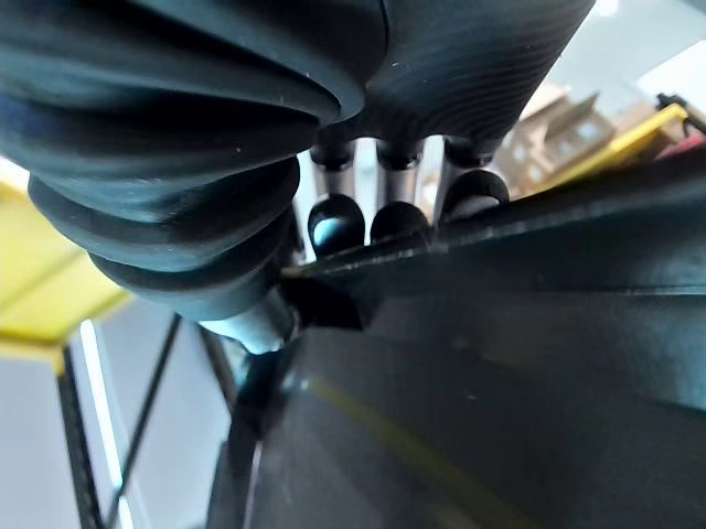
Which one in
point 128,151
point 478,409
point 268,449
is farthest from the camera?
point 268,449

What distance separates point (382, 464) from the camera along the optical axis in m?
0.068

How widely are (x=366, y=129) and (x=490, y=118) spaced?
0.102 ft

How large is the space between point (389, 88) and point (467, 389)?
62 mm

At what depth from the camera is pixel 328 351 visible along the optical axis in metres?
0.086

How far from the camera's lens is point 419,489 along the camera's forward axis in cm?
6.0

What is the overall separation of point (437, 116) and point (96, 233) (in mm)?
75

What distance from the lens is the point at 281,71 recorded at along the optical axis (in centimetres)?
4.2

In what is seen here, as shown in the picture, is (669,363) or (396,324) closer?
(669,363)

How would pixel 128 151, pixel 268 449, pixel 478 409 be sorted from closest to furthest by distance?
pixel 128 151, pixel 478 409, pixel 268 449

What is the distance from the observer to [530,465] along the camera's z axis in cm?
5.0

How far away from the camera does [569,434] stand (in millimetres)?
48

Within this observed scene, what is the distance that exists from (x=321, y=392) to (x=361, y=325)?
20 mm

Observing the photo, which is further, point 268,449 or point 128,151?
point 268,449

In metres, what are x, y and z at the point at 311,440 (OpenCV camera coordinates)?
(-0.008, 0.040, 0.082)

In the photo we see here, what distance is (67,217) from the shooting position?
0.159 ft

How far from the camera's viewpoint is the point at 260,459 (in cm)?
8.8

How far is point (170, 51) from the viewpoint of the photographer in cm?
3.2

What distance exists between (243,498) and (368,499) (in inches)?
1.36

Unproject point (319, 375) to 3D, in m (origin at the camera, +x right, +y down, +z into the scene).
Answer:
(-0.007, 0.025, 0.086)

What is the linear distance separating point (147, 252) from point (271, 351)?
0.049 m

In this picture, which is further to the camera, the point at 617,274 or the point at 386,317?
the point at 386,317

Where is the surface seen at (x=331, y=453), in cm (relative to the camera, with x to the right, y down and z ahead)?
(-0.3, 4.2, 7.9)
